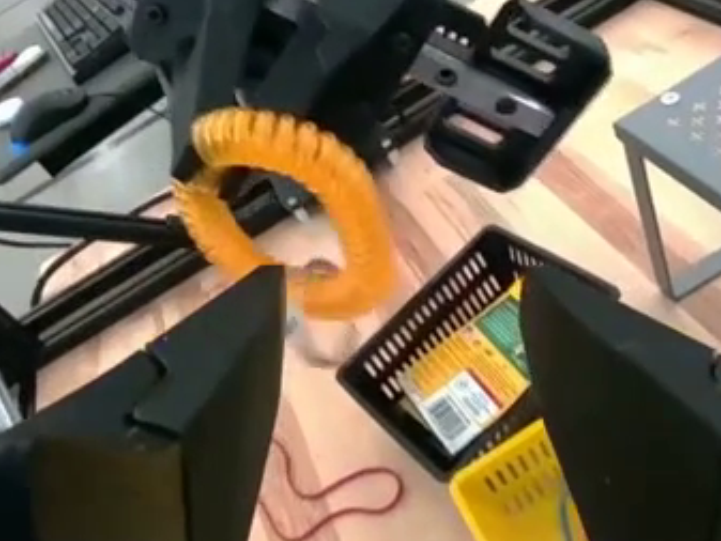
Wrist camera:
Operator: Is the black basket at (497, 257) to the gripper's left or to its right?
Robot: right
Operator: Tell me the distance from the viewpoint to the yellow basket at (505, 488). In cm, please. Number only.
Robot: 38.0
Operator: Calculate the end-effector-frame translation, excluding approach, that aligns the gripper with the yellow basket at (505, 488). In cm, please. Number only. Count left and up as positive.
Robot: [-8.0, -23.9]
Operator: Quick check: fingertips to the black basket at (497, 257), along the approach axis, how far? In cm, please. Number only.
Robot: 35.7
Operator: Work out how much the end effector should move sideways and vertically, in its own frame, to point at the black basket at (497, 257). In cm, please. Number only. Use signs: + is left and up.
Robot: [-10.3, -17.9]
